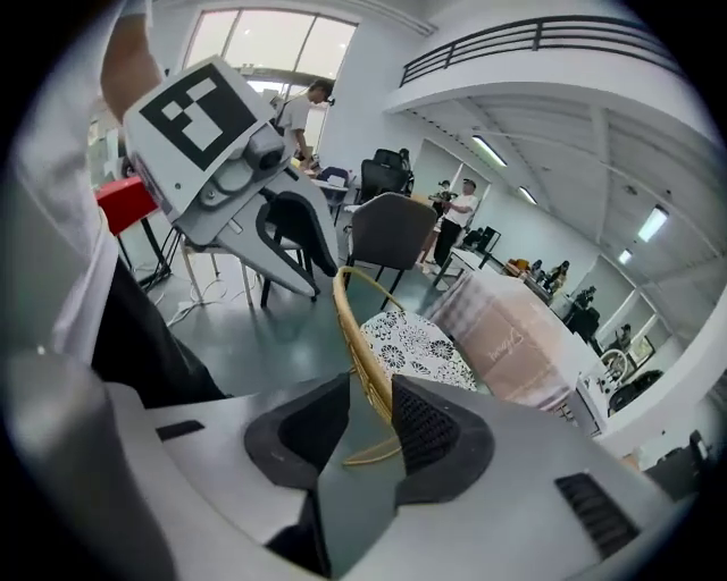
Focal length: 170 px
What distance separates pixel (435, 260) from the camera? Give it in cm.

300.4 cm

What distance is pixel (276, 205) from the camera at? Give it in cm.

13.8 cm

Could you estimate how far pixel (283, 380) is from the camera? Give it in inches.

28.3 in

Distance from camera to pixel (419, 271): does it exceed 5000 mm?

no

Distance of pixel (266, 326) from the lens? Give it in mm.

900 mm

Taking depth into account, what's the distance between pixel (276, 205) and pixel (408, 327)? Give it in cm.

51.1 cm

